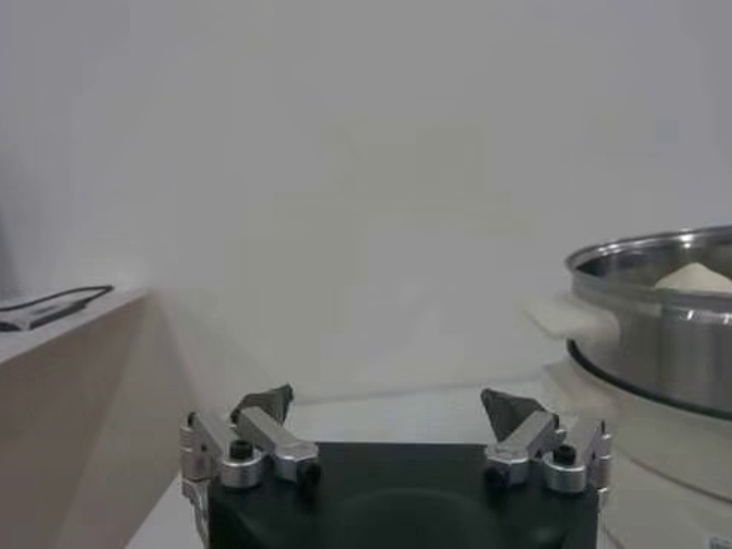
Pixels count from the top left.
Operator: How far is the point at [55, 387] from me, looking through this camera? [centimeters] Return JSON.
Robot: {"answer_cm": 73.2}
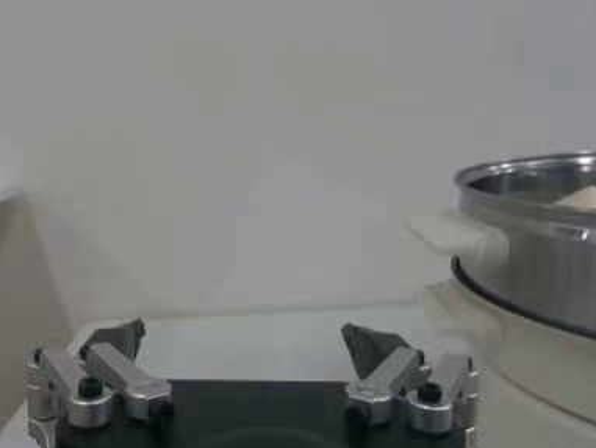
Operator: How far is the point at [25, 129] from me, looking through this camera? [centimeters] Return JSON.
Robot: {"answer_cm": 65.0}
